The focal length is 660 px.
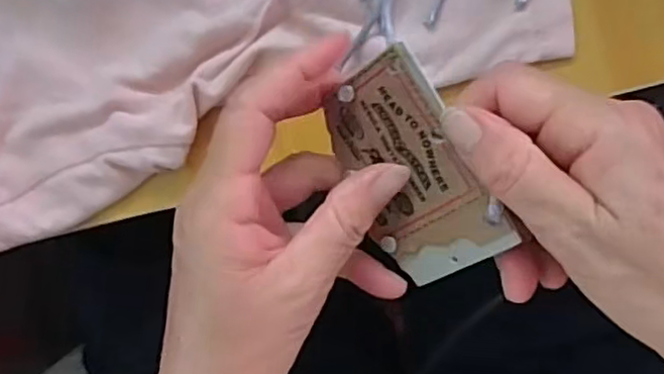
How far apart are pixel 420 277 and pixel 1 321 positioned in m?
0.556

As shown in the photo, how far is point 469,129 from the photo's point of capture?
22.7cm

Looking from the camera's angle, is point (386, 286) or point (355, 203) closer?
point (355, 203)

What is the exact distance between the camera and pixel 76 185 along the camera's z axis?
0.325 m

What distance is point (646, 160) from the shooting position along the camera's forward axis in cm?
20.4

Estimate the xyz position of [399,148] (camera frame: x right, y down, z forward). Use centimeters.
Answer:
(2.6, -1.5, 25.0)

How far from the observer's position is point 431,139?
0.241 m

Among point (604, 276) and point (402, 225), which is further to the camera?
point (402, 225)

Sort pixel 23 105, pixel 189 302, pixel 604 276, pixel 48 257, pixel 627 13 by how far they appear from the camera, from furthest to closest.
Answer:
pixel 48 257 > pixel 23 105 > pixel 627 13 > pixel 189 302 > pixel 604 276

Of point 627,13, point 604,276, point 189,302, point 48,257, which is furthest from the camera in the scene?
point 48,257

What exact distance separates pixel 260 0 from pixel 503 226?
0.494 ft

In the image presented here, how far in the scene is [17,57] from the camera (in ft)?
1.080

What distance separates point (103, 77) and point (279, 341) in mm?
171

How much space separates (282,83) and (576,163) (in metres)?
0.103

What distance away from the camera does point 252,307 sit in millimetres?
228

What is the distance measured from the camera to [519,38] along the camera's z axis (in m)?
0.295

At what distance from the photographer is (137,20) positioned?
323mm

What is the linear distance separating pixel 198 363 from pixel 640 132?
166 mm

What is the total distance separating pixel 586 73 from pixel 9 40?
280 mm

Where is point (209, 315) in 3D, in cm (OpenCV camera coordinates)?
(-4.3, 4.5, 22.8)

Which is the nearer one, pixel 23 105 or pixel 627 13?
pixel 627 13

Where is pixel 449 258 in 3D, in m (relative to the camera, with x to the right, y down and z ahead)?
(0.046, 0.028, 0.255)

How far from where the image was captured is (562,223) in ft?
0.686
